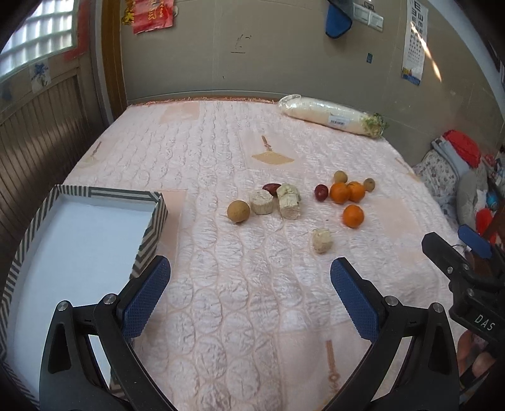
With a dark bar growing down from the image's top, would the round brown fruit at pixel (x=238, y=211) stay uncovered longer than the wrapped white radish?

Yes.

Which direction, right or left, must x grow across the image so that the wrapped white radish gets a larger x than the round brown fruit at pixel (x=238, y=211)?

Right.

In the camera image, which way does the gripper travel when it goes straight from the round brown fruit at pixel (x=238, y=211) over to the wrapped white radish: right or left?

Right.

